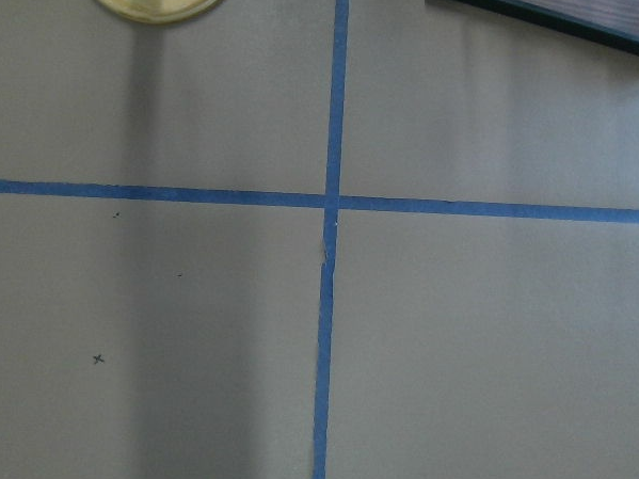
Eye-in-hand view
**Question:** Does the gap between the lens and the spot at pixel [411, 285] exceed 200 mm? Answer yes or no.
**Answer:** Yes.

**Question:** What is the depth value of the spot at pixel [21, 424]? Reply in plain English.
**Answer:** It's roughly 363 mm from the lens.

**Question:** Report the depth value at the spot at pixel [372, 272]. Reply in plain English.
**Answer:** Around 369 mm.

